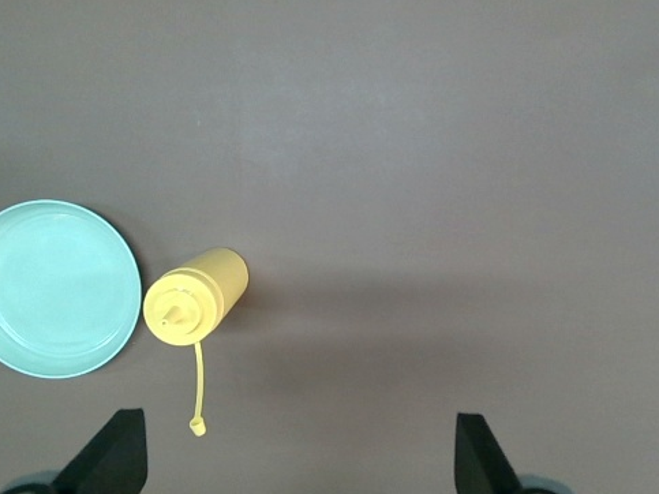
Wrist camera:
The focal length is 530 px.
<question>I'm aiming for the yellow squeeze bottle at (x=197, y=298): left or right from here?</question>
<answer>Left.</answer>
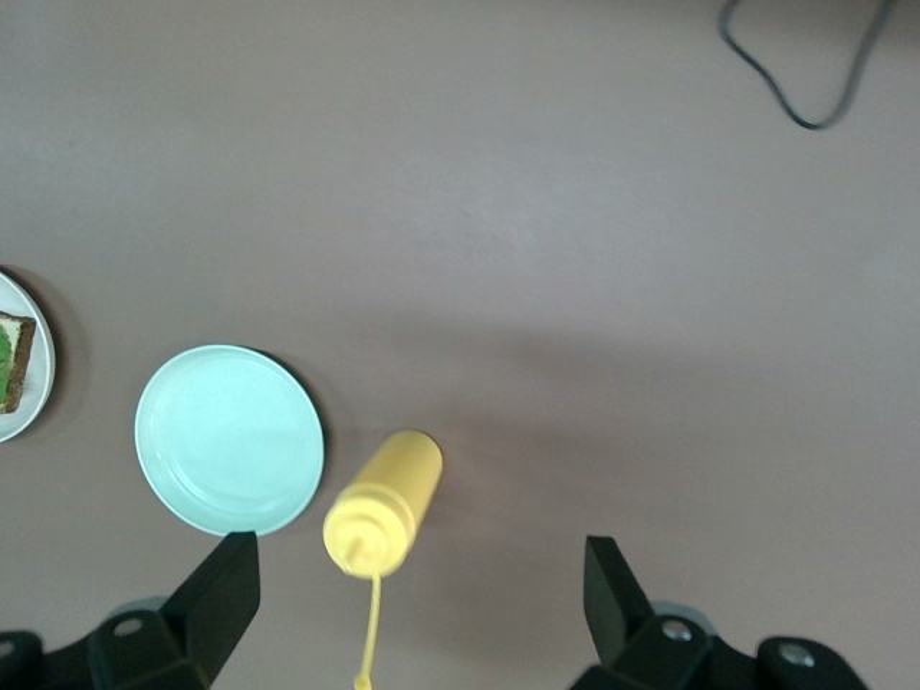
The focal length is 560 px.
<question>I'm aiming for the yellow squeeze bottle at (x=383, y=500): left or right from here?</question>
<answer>Left.</answer>
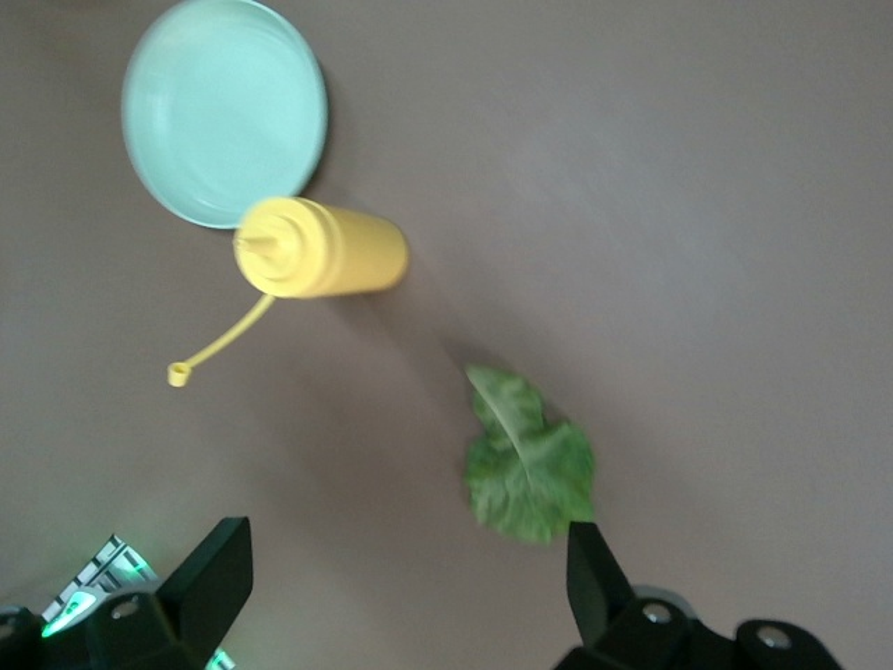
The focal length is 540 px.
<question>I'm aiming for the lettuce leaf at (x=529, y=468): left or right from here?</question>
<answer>Right.</answer>
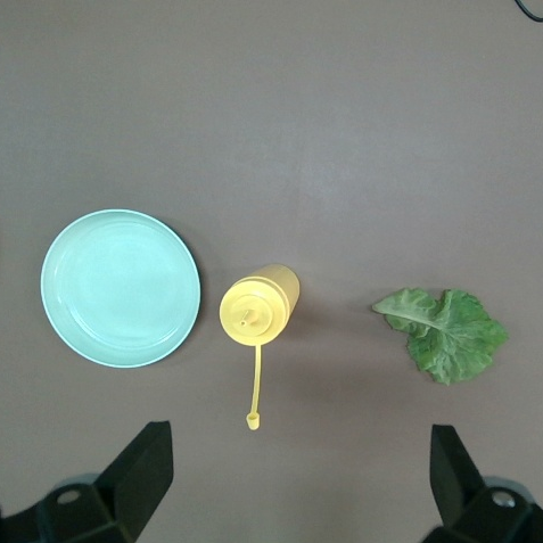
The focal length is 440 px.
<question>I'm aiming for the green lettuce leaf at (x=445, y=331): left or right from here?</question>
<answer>Right.</answer>
